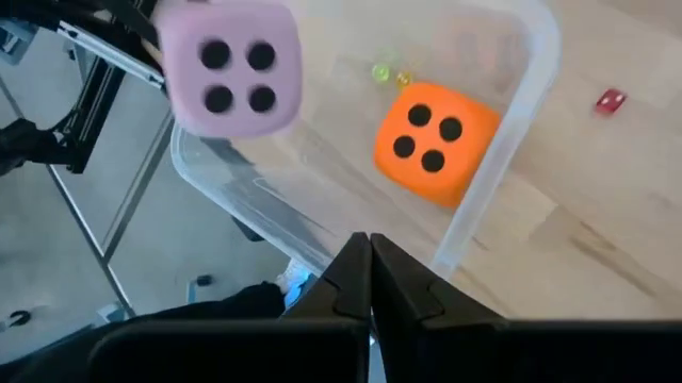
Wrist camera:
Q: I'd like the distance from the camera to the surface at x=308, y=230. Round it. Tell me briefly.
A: The depth is 0.41m.
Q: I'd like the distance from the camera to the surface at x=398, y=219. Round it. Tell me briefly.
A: The depth is 0.35m.
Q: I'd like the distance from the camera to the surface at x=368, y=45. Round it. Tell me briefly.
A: The depth is 0.38m.
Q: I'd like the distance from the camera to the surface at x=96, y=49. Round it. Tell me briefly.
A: The depth is 0.53m.
